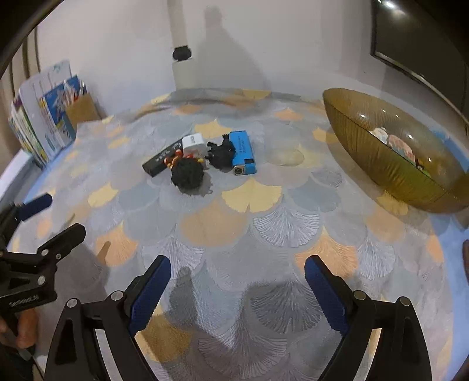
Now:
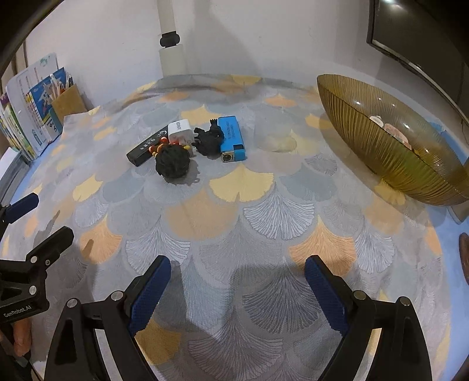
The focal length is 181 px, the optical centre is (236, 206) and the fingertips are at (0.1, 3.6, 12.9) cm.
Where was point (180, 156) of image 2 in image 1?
[195, 169]
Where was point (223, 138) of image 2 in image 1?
[235, 152]
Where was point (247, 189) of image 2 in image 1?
[257, 200]
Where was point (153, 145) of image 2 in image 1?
[168, 157]
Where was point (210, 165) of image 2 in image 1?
[222, 178]
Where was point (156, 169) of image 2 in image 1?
[172, 180]
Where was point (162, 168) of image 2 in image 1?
[178, 180]
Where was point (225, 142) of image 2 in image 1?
[236, 156]
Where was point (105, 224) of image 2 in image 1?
[121, 229]
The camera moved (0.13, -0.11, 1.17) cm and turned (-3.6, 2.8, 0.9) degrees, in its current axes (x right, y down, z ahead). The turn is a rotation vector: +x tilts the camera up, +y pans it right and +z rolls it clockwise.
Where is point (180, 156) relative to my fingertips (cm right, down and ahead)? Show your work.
In image 1: (195, 169)
Lens distortion: small
Without the rotation = (195, 169) rotated by (3.6, -2.8, -0.9) degrees = (184, 157)
Shift in x = 184 − 180 = 4 px, too small to triangulate
Depth ≈ 14.7 cm
Right of the camera ≈ -4.8 cm
Down from the camera ≈ -4.3 cm
From the fingertips = (right, down, depth) − fingertips = (-4.8, -4.3, 14.7) − (0.1, 3.6, 12.9) = (-4.9, -7.9, 1.8) cm
Would the fingertips close on that exact spot? no
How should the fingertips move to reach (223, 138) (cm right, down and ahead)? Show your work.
In image 1: (235, 152)
Lens distortion: small
Without the rotation = (235, 152) rotated by (3.6, -2.8, -0.9) degrees = (225, 139)
Shift in x = 225 − 223 = 2 px, too small to triangulate
Depth ≈ 18.0 cm
Right of the camera ≈ -1.3 cm
Down from the camera ≈ -7.1 cm
From the fingertips = (right, down, depth) − fingertips = (-1.3, -7.1, 18.0) − (0.1, 3.6, 12.9) = (-1.4, -10.7, 5.1) cm
Would the fingertips close on that exact spot? no
